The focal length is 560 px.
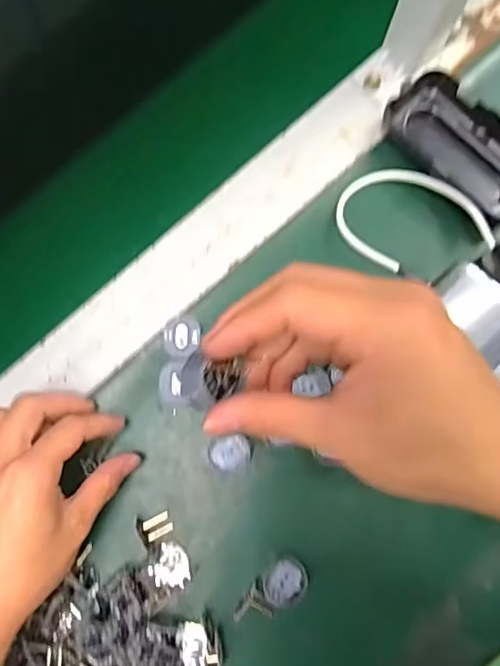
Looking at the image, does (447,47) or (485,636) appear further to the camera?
(447,47)

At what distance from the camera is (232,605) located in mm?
351

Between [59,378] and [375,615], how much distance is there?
0.26 m

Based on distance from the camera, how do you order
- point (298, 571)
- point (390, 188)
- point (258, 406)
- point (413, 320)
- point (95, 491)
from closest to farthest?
point (413, 320) → point (258, 406) → point (95, 491) → point (298, 571) → point (390, 188)

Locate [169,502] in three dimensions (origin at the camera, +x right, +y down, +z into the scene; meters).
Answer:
(-0.054, 0.113, 0.362)

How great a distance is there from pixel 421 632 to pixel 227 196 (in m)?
0.31

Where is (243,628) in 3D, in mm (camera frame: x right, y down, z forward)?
(-4, 190, 348)

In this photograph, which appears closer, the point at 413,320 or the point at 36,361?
the point at 413,320

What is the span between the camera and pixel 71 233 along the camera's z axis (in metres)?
0.47

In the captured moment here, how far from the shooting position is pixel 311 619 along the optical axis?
34.6 centimetres

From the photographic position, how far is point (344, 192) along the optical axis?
0.40 m

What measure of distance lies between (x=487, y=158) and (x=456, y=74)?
0.07 m

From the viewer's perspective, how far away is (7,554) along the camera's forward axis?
27.0cm

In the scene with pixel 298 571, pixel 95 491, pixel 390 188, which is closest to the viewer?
pixel 95 491

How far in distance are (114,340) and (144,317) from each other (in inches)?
1.03

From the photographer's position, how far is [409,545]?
353 mm

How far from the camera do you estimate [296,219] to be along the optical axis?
1.317 feet

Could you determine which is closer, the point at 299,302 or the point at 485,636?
the point at 299,302

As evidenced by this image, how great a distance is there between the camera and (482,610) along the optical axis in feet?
1.15

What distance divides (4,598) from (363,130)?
371mm

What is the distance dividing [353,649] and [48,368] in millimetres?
268

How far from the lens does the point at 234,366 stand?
9.79 inches

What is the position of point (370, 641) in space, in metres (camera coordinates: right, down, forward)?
(0.074, 0.190, 0.339)
